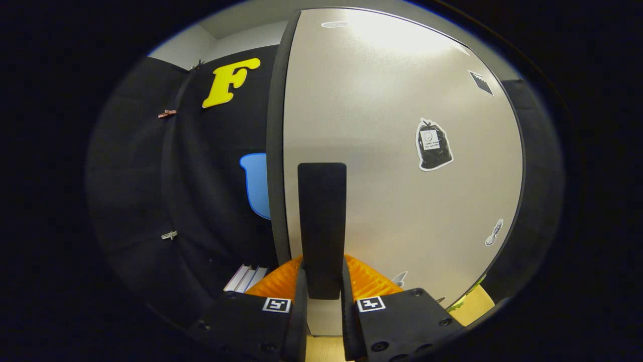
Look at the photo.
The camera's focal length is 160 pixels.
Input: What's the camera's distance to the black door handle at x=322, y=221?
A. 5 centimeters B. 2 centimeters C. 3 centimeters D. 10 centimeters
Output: D. 10 centimeters
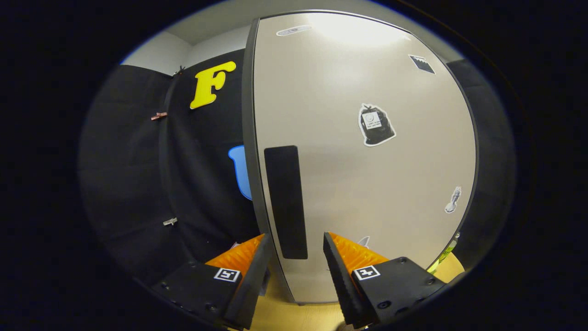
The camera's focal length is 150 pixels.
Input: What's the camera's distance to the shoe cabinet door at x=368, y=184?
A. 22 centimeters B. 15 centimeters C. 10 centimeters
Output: B. 15 centimeters
